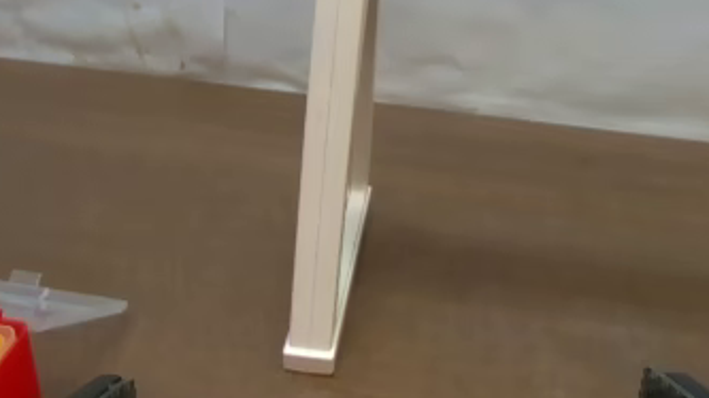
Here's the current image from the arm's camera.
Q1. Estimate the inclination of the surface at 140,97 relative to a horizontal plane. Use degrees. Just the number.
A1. 0

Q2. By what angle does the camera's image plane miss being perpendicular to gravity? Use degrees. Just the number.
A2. 58

